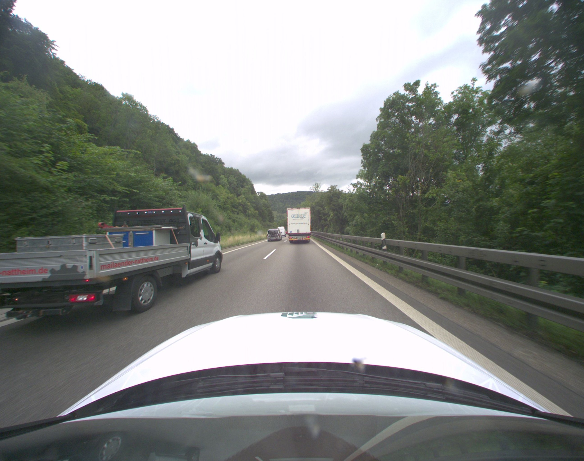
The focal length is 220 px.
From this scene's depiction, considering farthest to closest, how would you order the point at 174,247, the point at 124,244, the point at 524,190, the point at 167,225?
the point at 524,190 → the point at 174,247 → the point at 167,225 → the point at 124,244

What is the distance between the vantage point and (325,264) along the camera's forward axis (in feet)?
31.7

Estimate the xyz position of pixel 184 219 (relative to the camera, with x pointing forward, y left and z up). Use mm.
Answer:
(6032, 3074, 262)

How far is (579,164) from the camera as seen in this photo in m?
6.40

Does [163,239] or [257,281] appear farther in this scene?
[257,281]

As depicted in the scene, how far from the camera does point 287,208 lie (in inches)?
907

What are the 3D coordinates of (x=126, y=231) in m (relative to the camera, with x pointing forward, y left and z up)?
(4.48, 3.49, -0.04)

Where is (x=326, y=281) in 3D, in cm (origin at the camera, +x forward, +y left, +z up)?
(632, -89, -149)

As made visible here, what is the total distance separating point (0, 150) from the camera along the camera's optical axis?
5044 mm

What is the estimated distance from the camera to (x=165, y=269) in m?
5.02

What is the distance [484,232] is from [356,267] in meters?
8.21

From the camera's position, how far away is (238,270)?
846 centimetres

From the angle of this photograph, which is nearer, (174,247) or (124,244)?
(124,244)

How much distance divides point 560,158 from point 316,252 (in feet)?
37.3

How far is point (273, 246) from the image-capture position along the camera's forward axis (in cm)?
2211

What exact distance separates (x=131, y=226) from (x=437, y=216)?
18660 mm

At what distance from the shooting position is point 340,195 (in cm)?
4352

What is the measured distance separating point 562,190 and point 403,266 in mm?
4791

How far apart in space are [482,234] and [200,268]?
13.6 m

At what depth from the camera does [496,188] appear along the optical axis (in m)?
12.1

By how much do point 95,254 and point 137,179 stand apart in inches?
454

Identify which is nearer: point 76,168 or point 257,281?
point 257,281

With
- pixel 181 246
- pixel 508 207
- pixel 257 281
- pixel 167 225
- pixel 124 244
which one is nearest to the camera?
pixel 124 244
